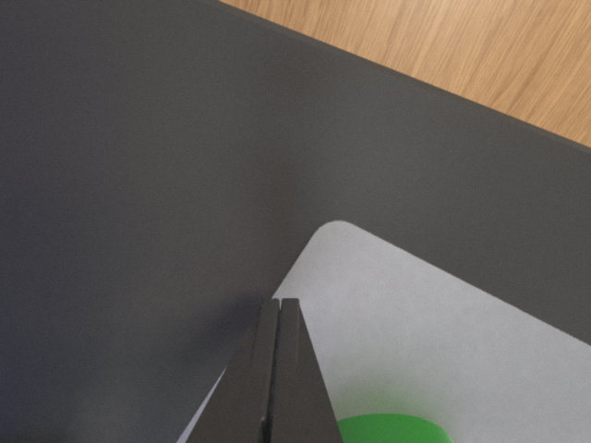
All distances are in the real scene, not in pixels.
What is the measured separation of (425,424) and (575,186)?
0.453 feet

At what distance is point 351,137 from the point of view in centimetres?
9.0

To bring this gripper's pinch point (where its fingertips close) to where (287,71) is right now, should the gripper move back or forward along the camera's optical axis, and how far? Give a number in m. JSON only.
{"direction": "back", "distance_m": 0.026}

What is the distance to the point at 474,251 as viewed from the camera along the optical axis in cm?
10.9

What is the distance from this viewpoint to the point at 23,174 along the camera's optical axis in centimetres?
9.5

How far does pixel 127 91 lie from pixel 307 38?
5.5cm

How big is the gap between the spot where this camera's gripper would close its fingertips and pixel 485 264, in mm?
83

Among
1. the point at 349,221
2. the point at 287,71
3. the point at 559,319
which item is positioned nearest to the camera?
the point at 287,71

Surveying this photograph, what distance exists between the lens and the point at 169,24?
0.252 feet

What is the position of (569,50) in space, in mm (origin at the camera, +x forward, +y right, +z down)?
(647, 626, -391)

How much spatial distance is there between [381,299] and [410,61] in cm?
71.0

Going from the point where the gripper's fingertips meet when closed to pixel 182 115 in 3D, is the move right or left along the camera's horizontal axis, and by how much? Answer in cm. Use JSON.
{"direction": "left", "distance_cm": 3.0}

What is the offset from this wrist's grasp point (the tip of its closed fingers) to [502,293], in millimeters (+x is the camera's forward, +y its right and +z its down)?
(11, 92, -7)

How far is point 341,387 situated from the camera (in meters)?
0.14

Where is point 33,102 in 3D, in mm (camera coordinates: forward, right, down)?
(85, -79, -36)

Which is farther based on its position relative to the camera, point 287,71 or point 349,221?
point 349,221

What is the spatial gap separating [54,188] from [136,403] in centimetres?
12.2

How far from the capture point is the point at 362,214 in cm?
10.2

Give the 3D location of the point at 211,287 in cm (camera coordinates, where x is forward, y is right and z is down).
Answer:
(11.7, -3.5, 2.7)

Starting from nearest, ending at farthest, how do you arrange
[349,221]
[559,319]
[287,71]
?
[287,71], [349,221], [559,319]

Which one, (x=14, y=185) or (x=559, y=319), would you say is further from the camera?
(x=559, y=319)

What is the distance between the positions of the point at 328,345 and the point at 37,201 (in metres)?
0.13

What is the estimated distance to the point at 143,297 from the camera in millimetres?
119

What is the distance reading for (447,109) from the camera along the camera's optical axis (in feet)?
0.28

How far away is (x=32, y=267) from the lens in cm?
11.2

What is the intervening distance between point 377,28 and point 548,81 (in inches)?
17.20
